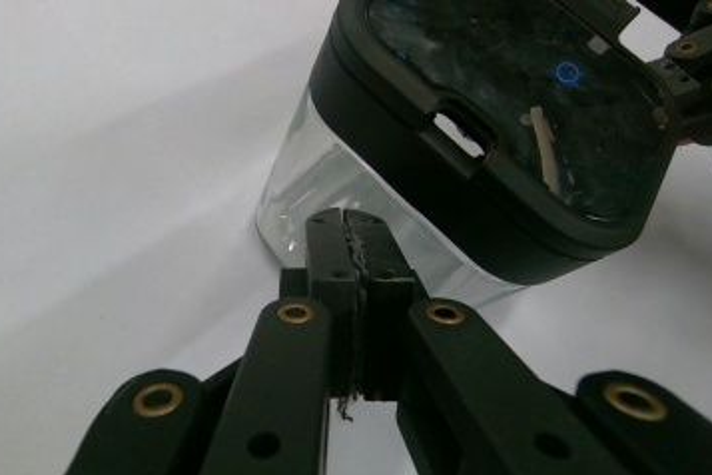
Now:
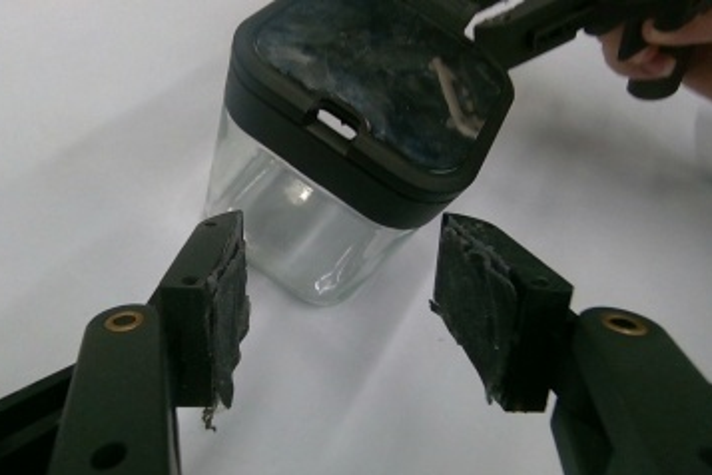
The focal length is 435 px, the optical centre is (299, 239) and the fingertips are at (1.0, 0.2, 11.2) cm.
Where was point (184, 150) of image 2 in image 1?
[240, 141]
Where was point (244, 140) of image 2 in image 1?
[324, 136]
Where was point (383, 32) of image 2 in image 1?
[523, 26]
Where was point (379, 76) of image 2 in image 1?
[520, 80]
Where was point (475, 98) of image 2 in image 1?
[638, 126]
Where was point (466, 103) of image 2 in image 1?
[628, 131]
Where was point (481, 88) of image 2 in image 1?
[645, 114]
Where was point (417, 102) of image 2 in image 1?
[567, 121]
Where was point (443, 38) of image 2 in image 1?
[595, 44]
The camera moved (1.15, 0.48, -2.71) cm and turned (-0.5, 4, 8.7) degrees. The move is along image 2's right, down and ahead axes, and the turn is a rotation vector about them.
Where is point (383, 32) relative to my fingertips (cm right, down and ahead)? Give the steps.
Same point in image 1: (523, 26)
Lens distortion: small
Without the rotation = (523, 26) rotated by (0.5, -4, -8.7) degrees = (453, -1)
Shift in x = 453 - 383 = 70 px
Pixels from centre = 453 - 299 = 154 px
Depth = (focal length * move right - pixels from centre * move ahead) / shift = (435 * 1.15 - 154 * (-2.71)) / 70 = (500.25 - (-417.34)) / 70 = 917.59 / 70 = 13.1 cm
Right of the camera = (x - centre x) * depth / focal length = (383 - 299) * 13.1 / 435 = 2.5 cm
Down from the camera = (y - centre y) * depth / focal length = (32 - 239) * 13.1 / 435 = -6.2 cm
From the fingertips = (right, down, depth) - fingertips = (2.5, -6.2, 13.1) - (1.0, 0.2, 11.2) = (1.5, -6.4, 1.9) cm
Would the fingertips close on that exact spot? no
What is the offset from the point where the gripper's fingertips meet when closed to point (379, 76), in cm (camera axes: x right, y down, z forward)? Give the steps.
Same point in image 1: (520, 80)
Lens distortion: small
Without the rotation = (520, 80) rotated by (0.5, -4, -8.7) degrees = (458, 52)
Shift in x = 458 - 379 = 79 px
Pixels from centre = 458 - 299 = 159 px
Depth = (focal length * move right - pixels from centre * move ahead) / shift = (435 * 1.15 - 159 * (-2.71)) / 79 = (500.25 - (-430.89)) / 79 = 931.14 / 79 = 11.8 cm
Right of the camera = (x - centre x) * depth / focal length = (379 - 299) * 11.8 / 435 = 2.2 cm
Down from the camera = (y - centre y) * depth / focal length = (76 - 239) * 11.8 / 435 = -4.4 cm
From the fingertips = (right, down, depth) - fingertips = (2.2, -4.4, 11.8) - (1.0, 0.2, 11.2) = (1.2, -4.6, 0.6) cm
Would the fingertips close on that exact spot? no
